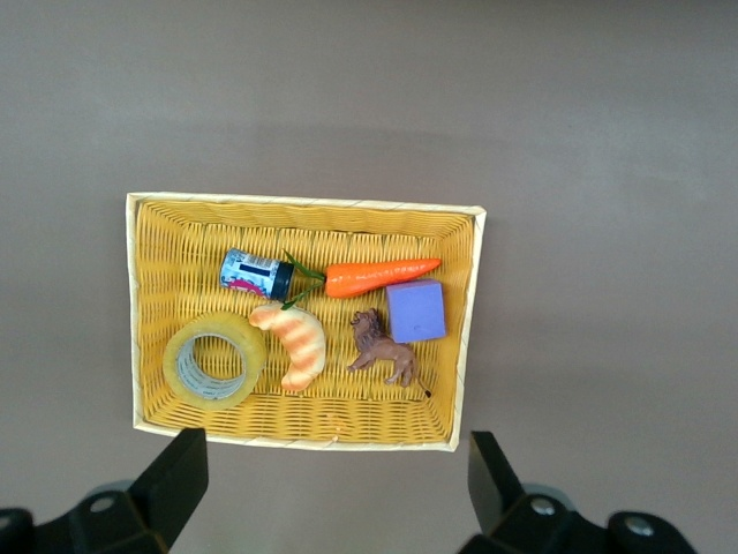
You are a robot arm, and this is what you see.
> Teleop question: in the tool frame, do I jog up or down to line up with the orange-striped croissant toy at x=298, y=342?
Down.
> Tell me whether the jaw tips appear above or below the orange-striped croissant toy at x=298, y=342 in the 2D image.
Below.
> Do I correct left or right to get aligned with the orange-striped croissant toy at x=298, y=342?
Left.
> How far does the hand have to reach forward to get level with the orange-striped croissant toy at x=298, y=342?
Approximately 36.6 cm.
